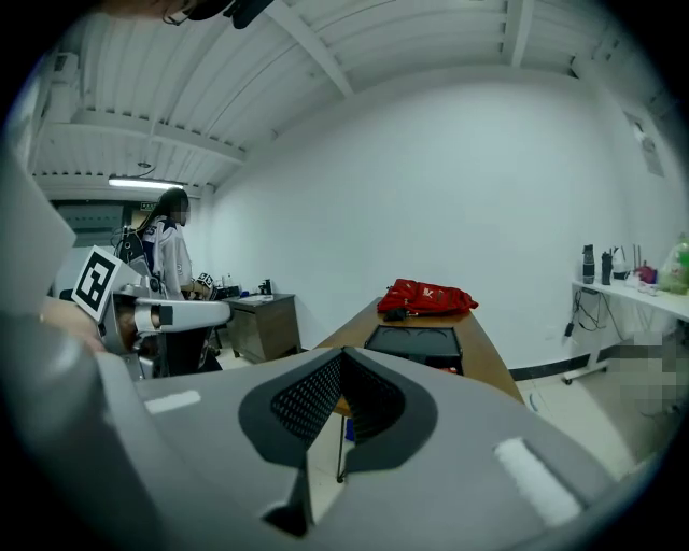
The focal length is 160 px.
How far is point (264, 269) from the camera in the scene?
6.180ft

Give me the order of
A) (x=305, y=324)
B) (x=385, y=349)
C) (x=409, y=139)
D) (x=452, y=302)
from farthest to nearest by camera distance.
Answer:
(x=305, y=324)
(x=409, y=139)
(x=452, y=302)
(x=385, y=349)

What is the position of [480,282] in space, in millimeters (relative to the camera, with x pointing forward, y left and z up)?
(907, -905, -71)

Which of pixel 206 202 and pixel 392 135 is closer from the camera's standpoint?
pixel 392 135

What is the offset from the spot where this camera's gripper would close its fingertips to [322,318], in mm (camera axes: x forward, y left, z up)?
(1431, 217, -395)

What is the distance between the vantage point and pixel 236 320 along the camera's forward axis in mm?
1501

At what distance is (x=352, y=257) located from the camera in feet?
4.339

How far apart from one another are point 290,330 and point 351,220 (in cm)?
126.2

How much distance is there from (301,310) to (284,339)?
35.0 centimetres

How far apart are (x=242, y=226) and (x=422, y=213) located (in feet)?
7.405

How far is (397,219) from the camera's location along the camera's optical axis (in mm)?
1126

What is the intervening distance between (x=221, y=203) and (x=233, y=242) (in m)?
0.935

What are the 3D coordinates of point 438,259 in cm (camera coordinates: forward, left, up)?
(102.7, -63.9, 8.2)

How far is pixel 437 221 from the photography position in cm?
100.3

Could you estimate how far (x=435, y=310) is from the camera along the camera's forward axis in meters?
0.732

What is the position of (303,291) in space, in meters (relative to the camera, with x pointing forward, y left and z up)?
(1.616, 0.430, -0.195)

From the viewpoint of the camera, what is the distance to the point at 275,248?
1755 millimetres

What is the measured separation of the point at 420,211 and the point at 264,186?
71.48 inches

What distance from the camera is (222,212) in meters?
2.381

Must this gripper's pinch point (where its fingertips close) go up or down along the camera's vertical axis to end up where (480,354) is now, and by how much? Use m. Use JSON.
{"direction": "down", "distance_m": 0.184}

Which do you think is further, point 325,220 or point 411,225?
point 325,220

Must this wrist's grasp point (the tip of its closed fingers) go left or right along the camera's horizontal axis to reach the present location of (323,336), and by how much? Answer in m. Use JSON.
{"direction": "left", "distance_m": 0.213}

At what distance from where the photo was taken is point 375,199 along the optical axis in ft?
3.890

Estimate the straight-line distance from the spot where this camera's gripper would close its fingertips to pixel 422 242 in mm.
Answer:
1133

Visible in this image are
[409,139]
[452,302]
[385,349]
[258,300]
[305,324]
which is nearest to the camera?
[385,349]

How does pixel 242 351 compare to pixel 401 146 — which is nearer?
pixel 401 146

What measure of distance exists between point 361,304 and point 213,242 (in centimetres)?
309.8
